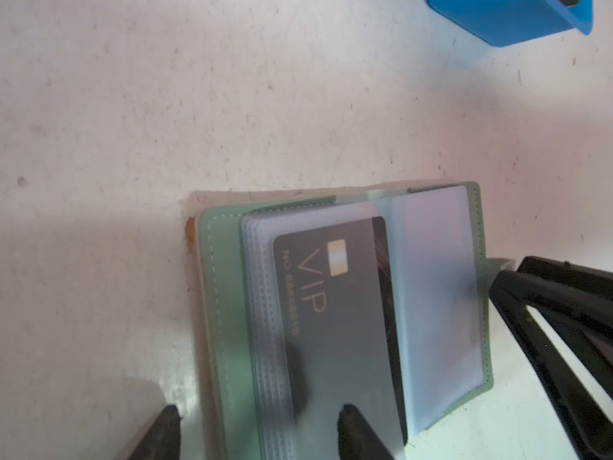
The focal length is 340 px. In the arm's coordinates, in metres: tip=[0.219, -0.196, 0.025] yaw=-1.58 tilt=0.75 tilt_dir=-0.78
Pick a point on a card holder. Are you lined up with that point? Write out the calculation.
Card holder: pixel (217, 328)
Going straight down, the gripper lands at: (239, 417)
Offset right in the picture ~ -0.006 m
Offset up in the picture ~ 0.025 m
Picture right, in the arm's axes = (cos(yaw), sin(yaw)) = (cos(-1.58), sin(-1.58)) = (-0.009, -1.000)
Picture up, in the arm's axes = (-sin(yaw), cos(yaw)) = (1.000, -0.009)
Move = offset right * picture right + offset up * picture up = -0.006 * (-0.009, -1.000) + 0.025 * (1.000, -0.009) = (0.025, 0.006) m
Target = tip + move = (0.219, -0.196) + (0.025, 0.006) = (0.244, -0.190) m
Distance to move = sqrt(0.025**2 + 0.006**2) = 0.026 m
Lined up (within 0.02 m)? 0.026 >= 0.02, so no
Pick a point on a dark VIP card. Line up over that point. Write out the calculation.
Dark VIP card: pixel (340, 313)
Going straight down, the gripper lands at: (239, 417)
Offset right in the picture ~ 0.037 m
Offset up in the picture ~ 0.026 m
Picture right, in the arm's axes = (cos(yaw), sin(yaw)) = (cos(-1.58), sin(-1.58)) = (-0.009, -1.000)
Picture up, in the arm's axes = (-sin(yaw), cos(yaw)) = (1.000, -0.009)
Move = offset right * picture right + offset up * picture up = 0.037 * (-0.009, -1.000) + 0.026 * (1.000, -0.009) = (0.026, -0.037) m
Target = tip + move = (0.219, -0.196) + (0.026, -0.037) = (0.245, -0.233) m
Distance to move = sqrt(0.026**2 + (-0.037)**2) = 0.045 m
Lined up to begin with (within 0.02 m)? 0.045 >= 0.02, so no
